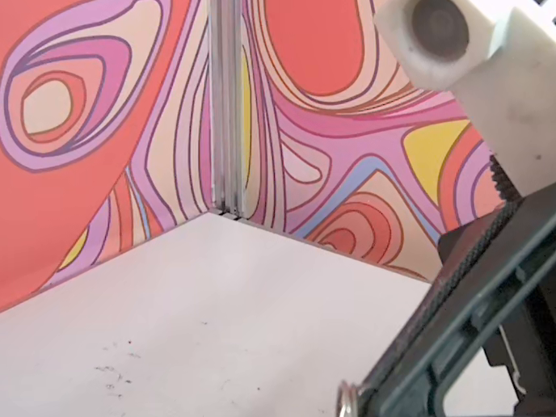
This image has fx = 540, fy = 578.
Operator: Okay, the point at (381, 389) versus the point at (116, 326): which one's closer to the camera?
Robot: Closer: the point at (381, 389)
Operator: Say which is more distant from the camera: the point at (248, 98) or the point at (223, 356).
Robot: The more distant is the point at (248, 98).
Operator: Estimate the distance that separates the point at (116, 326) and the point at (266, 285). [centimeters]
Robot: The distance is about 16.5 cm.
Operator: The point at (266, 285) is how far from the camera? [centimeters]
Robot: Roughly 64.9 cm.
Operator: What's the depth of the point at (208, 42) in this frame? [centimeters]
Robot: Looks like 80.6 cm.
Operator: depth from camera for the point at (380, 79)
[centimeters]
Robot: Depth: 68.2 cm.
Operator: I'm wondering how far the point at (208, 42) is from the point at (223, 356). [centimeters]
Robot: 45.4 cm or so.
